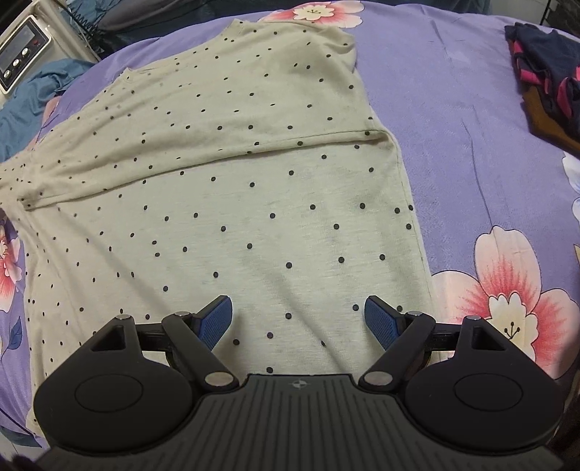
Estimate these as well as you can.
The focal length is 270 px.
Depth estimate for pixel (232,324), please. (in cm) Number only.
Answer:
17
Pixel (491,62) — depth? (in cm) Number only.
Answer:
22
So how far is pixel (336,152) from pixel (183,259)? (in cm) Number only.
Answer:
14
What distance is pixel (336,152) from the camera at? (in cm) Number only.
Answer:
20
